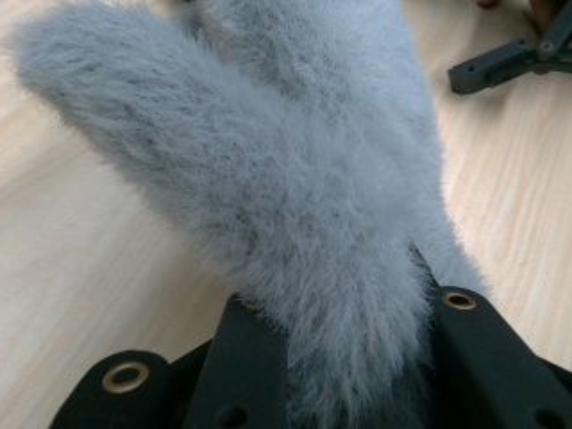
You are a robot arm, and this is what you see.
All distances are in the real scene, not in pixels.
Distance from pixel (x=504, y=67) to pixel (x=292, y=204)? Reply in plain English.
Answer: The distance from pixel (x=292, y=204) to pixel (x=504, y=67) is 7.8 inches.
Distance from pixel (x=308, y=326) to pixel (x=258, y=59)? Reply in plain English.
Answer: The distance from pixel (x=258, y=59) to pixel (x=308, y=326) is 2.1 inches.
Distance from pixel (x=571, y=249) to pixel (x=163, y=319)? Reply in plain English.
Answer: The distance from pixel (x=163, y=319) to pixel (x=571, y=249) is 8.5 inches.
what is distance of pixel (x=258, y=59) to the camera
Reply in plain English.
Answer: Pixel (x=258, y=59) has a depth from the camera of 3.2 inches.
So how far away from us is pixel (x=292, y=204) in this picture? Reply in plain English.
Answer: The camera's distance to pixel (x=292, y=204) comes out to 2.8 inches.
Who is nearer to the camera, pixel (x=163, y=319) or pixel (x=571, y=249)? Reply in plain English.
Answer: Comparing pixel (x=163, y=319) and pixel (x=571, y=249), the smaller distance from the camera belongs to pixel (x=163, y=319).
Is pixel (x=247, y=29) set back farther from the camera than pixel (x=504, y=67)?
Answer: No
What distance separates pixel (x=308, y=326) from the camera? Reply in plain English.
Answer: Pixel (x=308, y=326) lies at roughly 2.7 inches from the camera.
